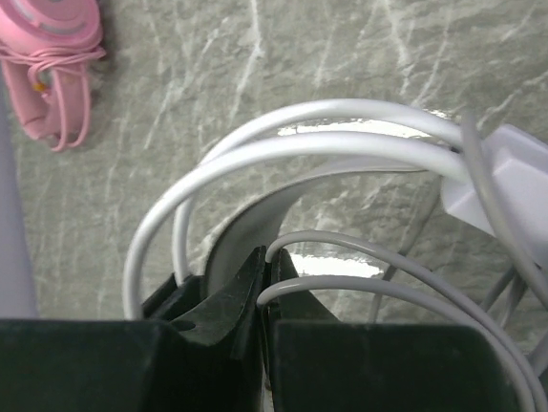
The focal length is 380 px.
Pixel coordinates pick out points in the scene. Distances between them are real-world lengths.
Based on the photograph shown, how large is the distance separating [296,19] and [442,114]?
142 mm

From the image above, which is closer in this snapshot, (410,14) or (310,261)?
(410,14)

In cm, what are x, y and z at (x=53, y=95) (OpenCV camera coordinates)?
(-23.4, -11.8, 40.3)

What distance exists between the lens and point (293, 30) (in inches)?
12.24

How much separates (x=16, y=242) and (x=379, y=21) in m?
0.62

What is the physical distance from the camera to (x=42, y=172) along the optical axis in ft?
1.82

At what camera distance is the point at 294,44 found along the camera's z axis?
1.024ft

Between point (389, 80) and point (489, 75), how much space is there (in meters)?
0.07

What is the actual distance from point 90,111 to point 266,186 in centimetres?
27.3

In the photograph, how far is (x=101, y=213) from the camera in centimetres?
49.0

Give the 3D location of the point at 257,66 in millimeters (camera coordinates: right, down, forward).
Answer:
(-15, -123, 334)

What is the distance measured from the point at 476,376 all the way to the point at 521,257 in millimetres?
64

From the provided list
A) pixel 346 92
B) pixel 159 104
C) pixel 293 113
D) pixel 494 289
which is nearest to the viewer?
pixel 293 113

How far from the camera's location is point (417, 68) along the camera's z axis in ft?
0.86

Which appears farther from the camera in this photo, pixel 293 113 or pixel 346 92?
pixel 346 92

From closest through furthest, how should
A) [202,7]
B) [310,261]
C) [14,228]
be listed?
[310,261] < [202,7] < [14,228]

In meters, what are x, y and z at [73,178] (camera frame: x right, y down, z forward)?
(-0.271, -0.037, 0.513)

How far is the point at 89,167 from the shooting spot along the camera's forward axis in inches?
19.30

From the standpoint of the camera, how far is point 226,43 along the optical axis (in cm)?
34.8

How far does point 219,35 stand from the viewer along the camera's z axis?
0.35 meters

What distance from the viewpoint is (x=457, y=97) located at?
0.25 metres

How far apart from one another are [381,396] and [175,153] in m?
0.40

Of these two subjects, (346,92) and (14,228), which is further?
(14,228)
